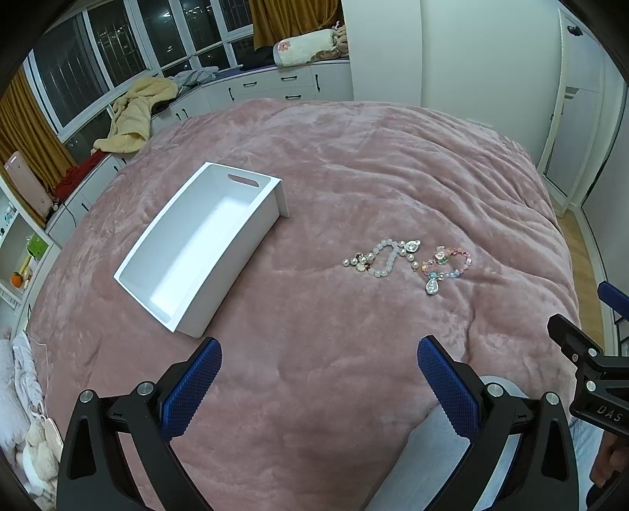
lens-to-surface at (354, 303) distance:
0.343 m
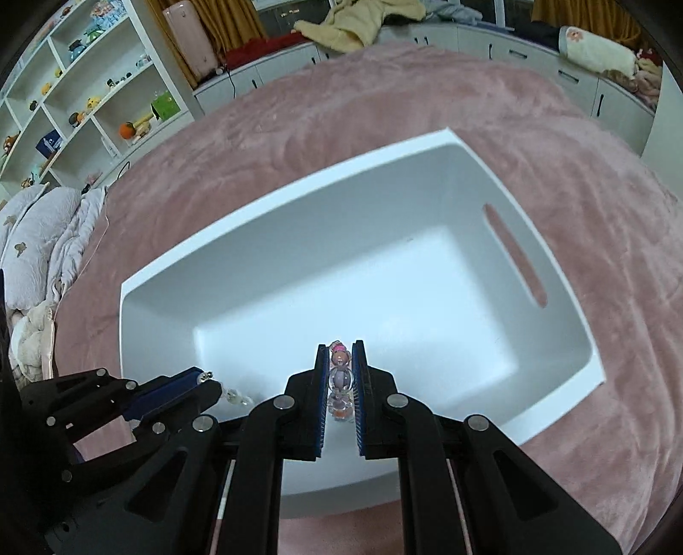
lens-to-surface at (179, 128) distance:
0.804 m
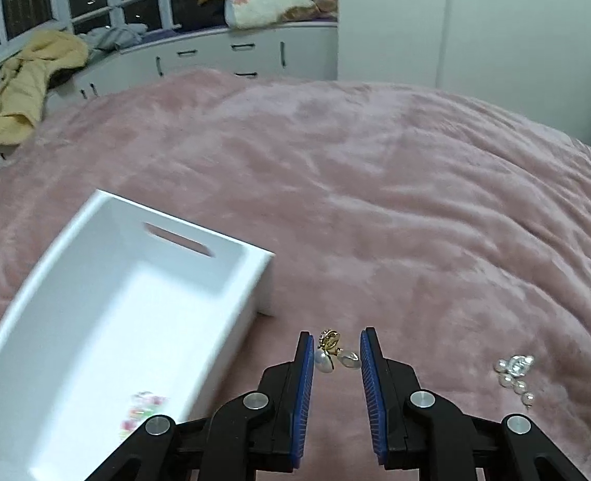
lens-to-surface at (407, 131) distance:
0.487 m
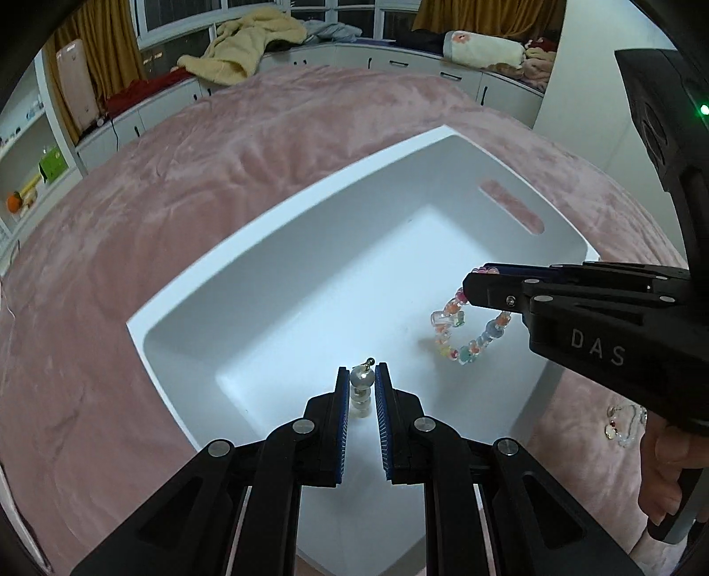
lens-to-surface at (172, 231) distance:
0.245 m
